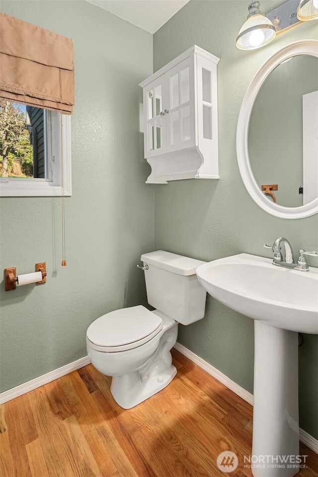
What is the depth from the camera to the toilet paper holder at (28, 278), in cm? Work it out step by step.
Edge pixels: (4, 280), (46, 273)
Actual span parallel to the image plane ≈ 25.6 cm
Span in the image = √((46 − 4)² + (280 − 273)²) = 43 px
Focal length ≈ 260 px
Distance = focal length × actual span ÷ span in the image = 260 × 25.6 ÷ 43 = 154.8 cm
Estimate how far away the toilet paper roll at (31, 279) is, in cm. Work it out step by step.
Edge pixels: (16, 282), (42, 277)
Actual span parallel to the image plane ≈ 15.9 cm
Span in the image = √((42 − 16)² + (282 − 277)²) = 26 px
Distance = focal length × actual span ÷ span in the image = 260 × 15.9 ÷ 26 = 159.0 cm
